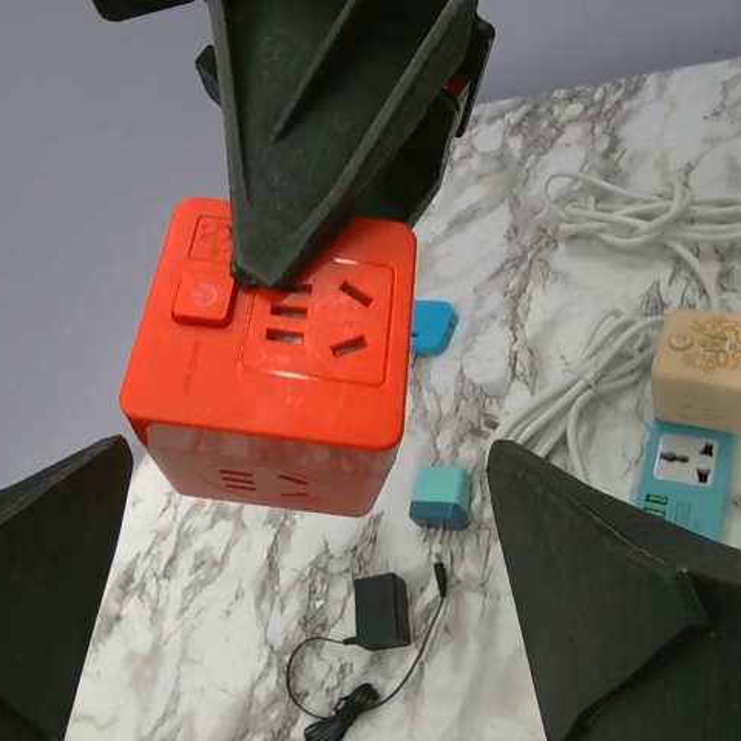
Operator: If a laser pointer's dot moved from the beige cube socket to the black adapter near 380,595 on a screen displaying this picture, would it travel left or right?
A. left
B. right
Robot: A. left
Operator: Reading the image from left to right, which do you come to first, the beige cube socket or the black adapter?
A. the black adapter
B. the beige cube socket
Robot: A. the black adapter
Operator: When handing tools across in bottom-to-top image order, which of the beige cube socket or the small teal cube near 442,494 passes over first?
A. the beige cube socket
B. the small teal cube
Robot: B. the small teal cube
